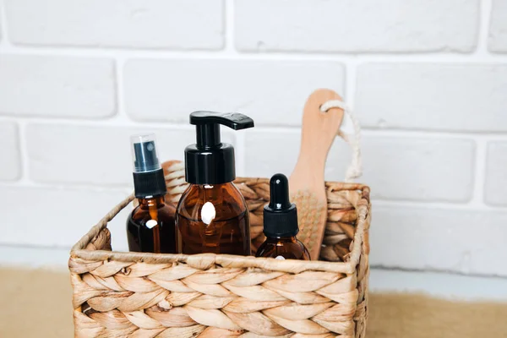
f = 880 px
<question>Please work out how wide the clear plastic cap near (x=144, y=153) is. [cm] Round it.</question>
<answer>2 centimetres</answer>
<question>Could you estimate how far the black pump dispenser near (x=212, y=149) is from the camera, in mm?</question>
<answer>629 millimetres</answer>
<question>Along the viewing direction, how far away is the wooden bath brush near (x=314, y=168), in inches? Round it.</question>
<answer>29 inches</answer>
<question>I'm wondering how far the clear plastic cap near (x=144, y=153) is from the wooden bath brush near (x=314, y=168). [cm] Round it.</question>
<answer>15 centimetres</answer>
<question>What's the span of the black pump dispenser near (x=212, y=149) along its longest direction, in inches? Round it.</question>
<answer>2 inches</answer>
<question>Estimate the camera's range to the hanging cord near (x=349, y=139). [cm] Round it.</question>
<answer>74 centimetres</answer>
